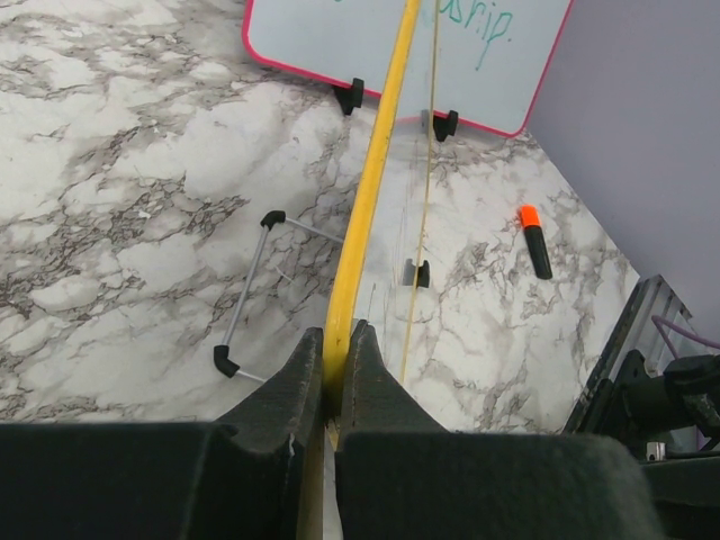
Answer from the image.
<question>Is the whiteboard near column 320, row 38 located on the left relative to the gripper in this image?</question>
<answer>Yes.</answer>
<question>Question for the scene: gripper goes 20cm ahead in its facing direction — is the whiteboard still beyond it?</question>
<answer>Yes.</answer>
